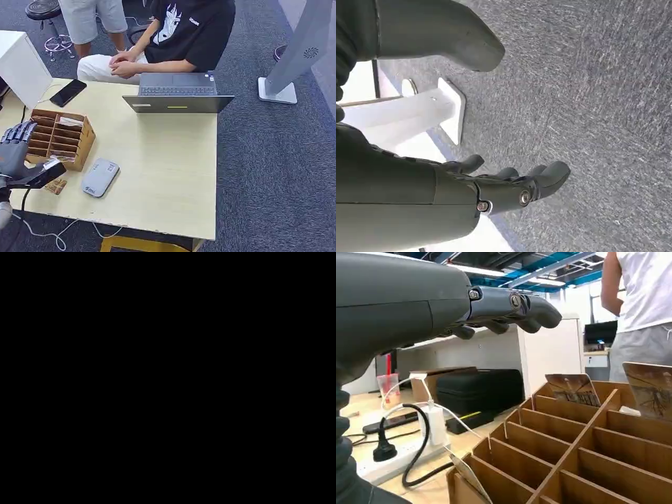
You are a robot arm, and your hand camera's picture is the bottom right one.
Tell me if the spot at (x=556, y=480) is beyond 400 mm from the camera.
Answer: No
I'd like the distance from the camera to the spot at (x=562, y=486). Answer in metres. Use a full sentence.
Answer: Measured from the camera, the spot at (x=562, y=486) is 0.189 m away.
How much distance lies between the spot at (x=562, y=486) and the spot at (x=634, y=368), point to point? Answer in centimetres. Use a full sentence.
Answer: A string stretched from the spot at (x=562, y=486) to the spot at (x=634, y=368) would measure 11.3 cm.
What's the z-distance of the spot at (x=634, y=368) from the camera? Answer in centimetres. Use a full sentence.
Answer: The spot at (x=634, y=368) sits 17.5 cm from the camera.
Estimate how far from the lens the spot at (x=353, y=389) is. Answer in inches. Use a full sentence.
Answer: The spot at (x=353, y=389) is at a depth of 54.7 in.
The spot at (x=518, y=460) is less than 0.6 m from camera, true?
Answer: Yes
